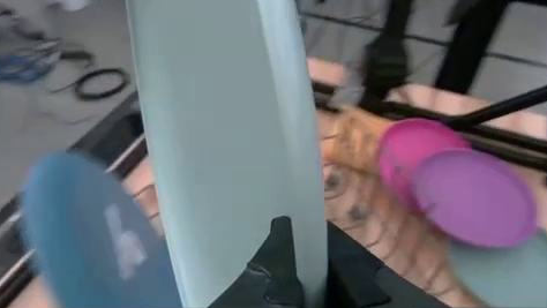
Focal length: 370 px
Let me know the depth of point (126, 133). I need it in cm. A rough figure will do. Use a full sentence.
The depth of point (126, 133) is 79 cm.
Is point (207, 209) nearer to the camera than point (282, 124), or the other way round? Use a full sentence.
Weighing point (282, 124) against point (207, 209) for camera distance, the nearer is point (282, 124).
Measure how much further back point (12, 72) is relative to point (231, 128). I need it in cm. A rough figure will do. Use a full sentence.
Compared with point (231, 128), point (12, 72) is farther from the lens by 223 cm.
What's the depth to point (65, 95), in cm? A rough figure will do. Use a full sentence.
Seen from the camera, point (65, 95) lies at a depth of 226 cm.
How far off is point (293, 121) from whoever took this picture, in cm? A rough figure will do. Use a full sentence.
Looking through the camera, point (293, 121) is about 7 cm away.
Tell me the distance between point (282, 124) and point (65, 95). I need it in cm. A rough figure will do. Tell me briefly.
Straight-line distance, point (282, 124) to point (65, 95): 255 cm.
